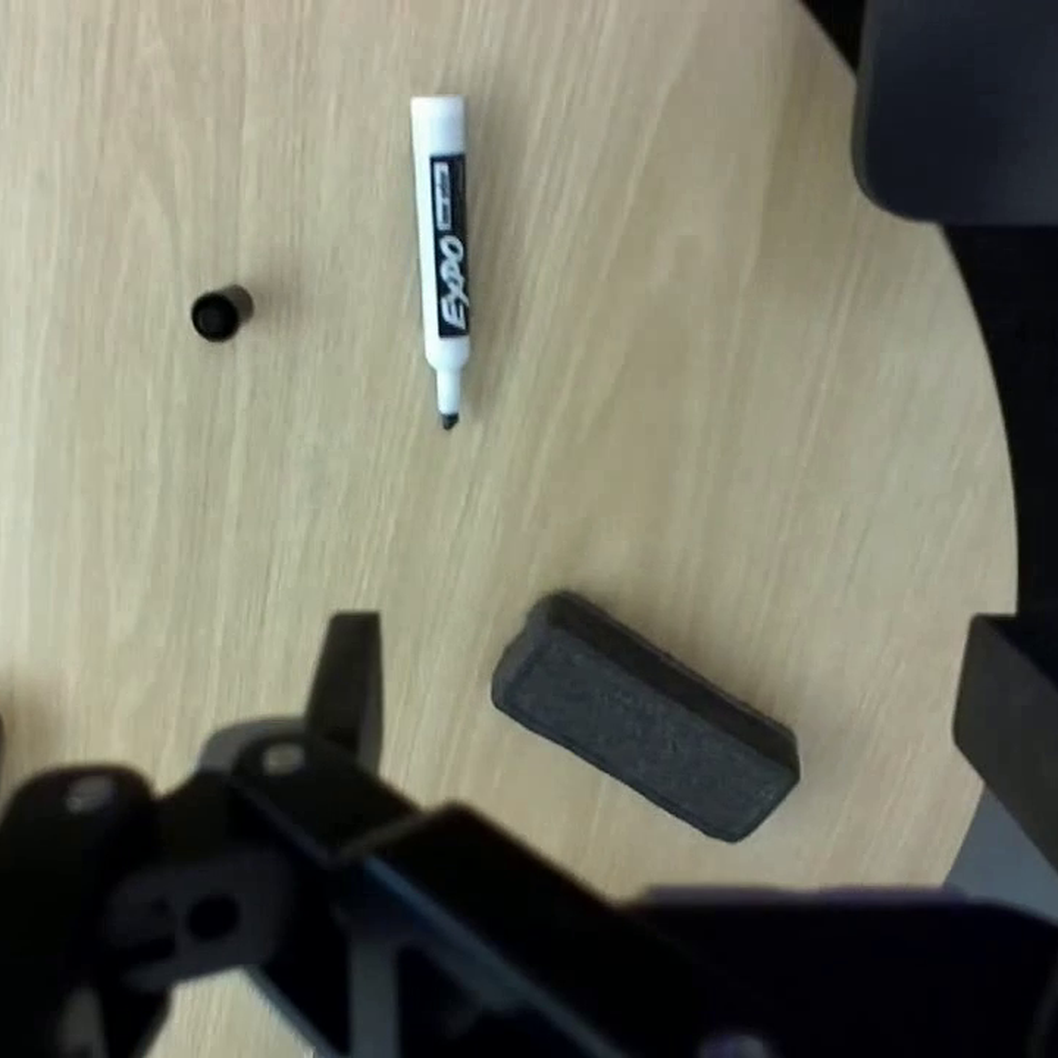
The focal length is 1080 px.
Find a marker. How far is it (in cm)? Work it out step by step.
Position in the image: (434, 108)
Edge pixels: (436, 97), (448, 429)
Size in the image = sqrt((448 - 436)^2 + (429 - 97)^2) = 332 px
Real size: about 12.1 cm
Depth = focal length * real size / size in the image = 1080 * 12.1 / 332 = 39.4 cm
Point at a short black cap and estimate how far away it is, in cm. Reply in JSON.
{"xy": [225, 306], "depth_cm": 39.7}
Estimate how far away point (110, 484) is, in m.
0.455
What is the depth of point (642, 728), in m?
0.442
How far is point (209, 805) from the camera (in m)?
0.114
